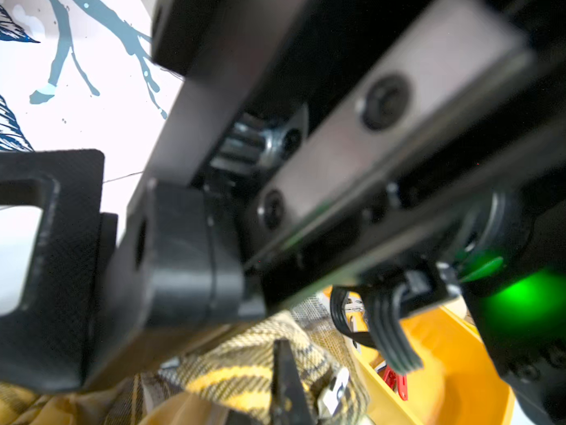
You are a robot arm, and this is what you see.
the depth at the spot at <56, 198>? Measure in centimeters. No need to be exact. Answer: 7 centimetres
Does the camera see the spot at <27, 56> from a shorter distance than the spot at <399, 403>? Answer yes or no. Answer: no
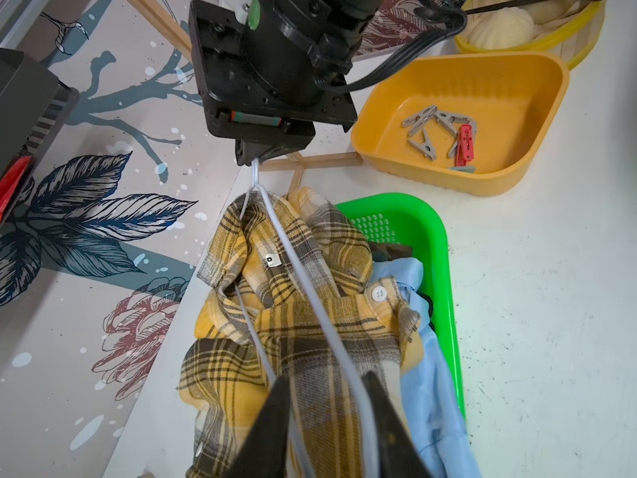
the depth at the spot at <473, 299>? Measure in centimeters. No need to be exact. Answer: 31 centimetres
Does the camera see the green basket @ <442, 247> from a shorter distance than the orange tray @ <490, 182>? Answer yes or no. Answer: yes
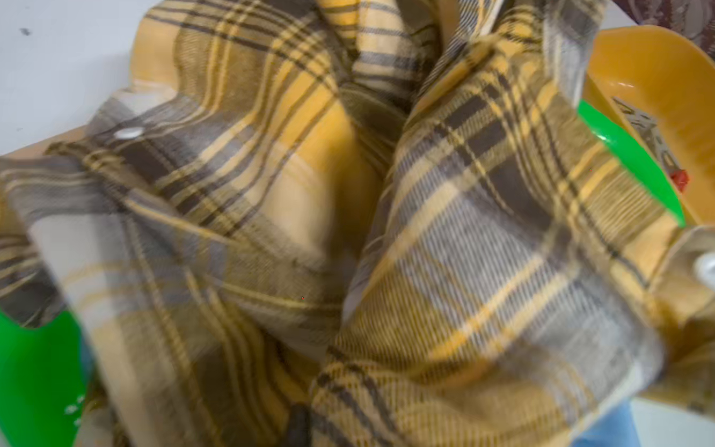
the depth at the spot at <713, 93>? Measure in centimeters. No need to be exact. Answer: 43 centimetres
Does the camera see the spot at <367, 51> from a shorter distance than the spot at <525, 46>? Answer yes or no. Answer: no
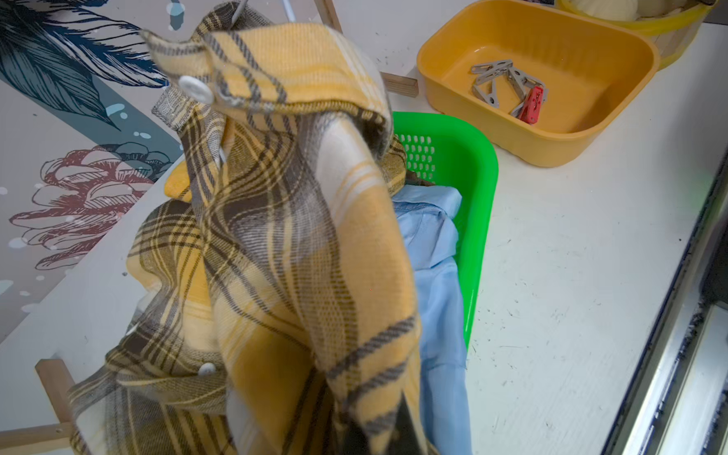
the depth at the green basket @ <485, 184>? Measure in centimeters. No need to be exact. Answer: 23 centimetres
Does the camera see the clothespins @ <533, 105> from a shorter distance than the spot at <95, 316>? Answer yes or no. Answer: yes
